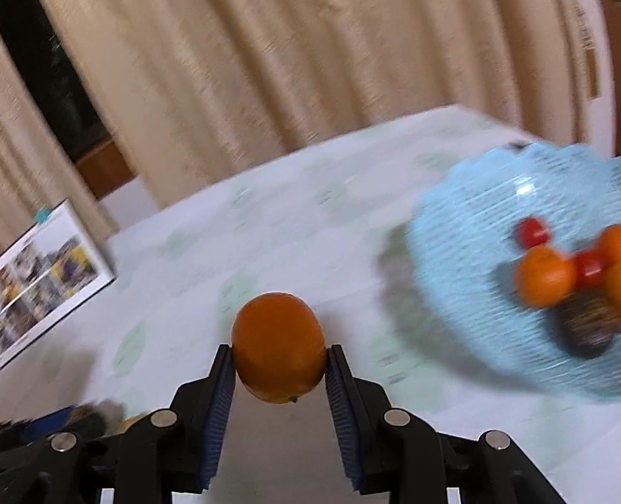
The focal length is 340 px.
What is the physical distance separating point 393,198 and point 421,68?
21.27 inches

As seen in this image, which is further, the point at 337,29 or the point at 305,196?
the point at 337,29

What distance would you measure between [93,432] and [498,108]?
94.3cm

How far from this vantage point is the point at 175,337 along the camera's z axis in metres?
0.280

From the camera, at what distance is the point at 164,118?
0.636 meters

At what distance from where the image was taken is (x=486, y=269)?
210 millimetres

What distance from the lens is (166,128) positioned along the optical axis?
2.133 feet

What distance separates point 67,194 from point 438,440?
82.7 cm

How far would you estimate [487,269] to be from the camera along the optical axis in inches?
8.29

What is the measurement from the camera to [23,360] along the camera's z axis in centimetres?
35.1

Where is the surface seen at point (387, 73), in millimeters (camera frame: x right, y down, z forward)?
(187, -416, 698)

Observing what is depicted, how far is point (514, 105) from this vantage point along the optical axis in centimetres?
66.4

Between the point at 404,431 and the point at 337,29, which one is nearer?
the point at 404,431

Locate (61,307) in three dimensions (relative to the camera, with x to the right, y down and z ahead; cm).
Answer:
(-36.8, 7.9, 39.8)

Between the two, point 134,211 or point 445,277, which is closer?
point 445,277

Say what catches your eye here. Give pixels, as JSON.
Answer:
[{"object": "light blue mesh basket", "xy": [473, 218]}]

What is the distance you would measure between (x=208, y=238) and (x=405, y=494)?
1.294 feet

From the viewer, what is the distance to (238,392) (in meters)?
0.212
